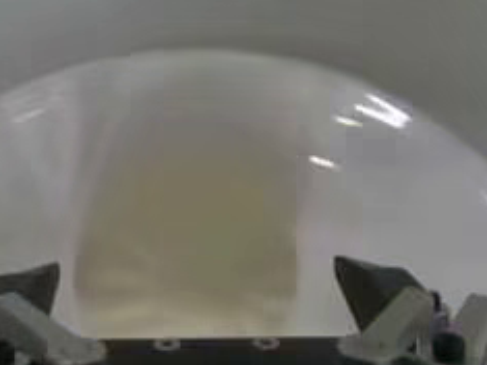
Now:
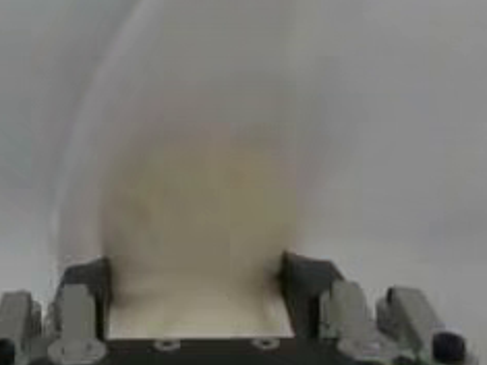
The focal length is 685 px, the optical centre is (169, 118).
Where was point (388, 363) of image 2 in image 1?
on the gripper
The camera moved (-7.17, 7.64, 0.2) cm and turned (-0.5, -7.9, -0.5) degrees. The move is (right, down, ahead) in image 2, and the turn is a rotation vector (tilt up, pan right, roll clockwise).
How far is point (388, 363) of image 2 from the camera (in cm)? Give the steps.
Match in image 1: it moves with the camera, so can't triangulate
Depth ≈ 14.9 cm
